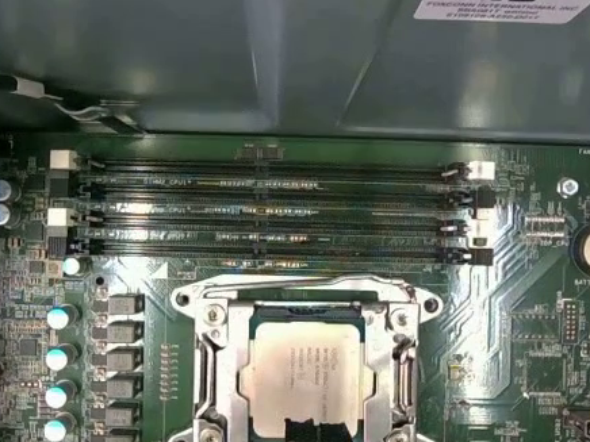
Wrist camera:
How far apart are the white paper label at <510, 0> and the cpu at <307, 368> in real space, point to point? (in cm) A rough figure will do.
about 14 cm
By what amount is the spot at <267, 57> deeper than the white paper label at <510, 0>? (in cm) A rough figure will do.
about 3 cm
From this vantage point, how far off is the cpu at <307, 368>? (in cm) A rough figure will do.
about 20 cm
